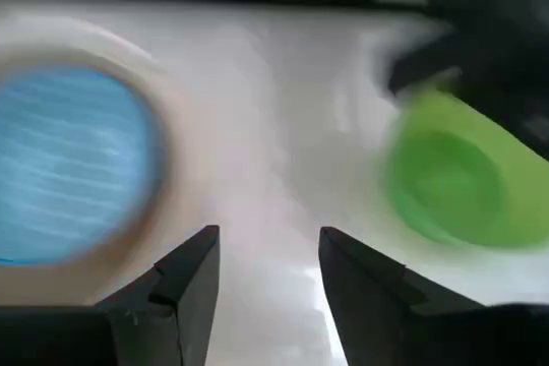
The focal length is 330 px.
Along the line the hand is pointing, how far ahead of the fingertips does the green bowl located at (441, 188) lie?
(A) 110 mm (B) 157 mm
(B)
With respect to the gripper, is the green bowl located at (441, 188) located on the left or on the right?
(A) right (B) left
(A)
